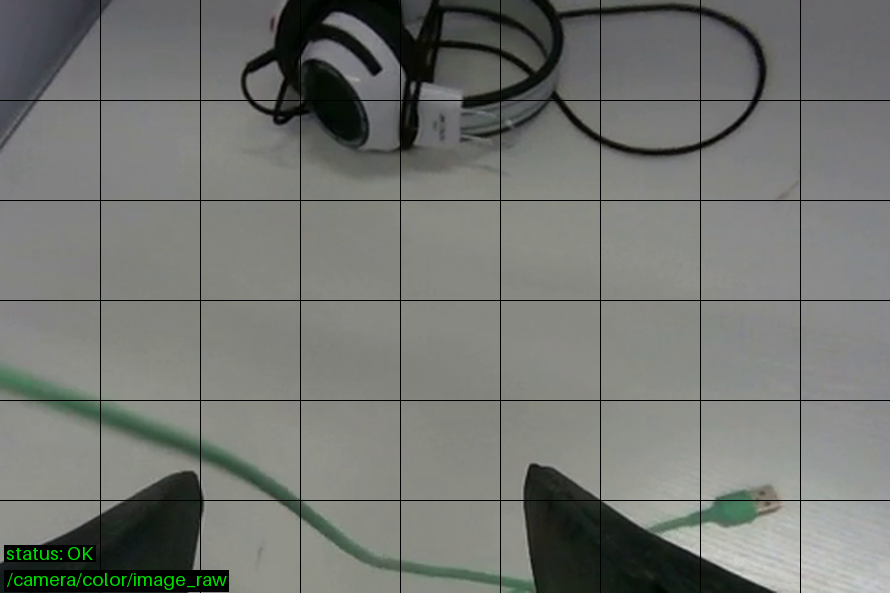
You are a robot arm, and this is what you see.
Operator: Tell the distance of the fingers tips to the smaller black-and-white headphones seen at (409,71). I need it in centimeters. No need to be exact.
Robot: Estimated at 38cm.
